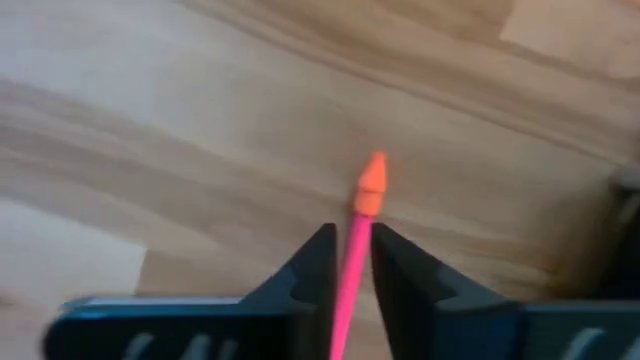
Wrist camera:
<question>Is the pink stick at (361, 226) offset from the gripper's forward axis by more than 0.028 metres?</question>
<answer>no</answer>
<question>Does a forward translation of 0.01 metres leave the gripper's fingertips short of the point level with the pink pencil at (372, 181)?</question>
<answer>yes</answer>
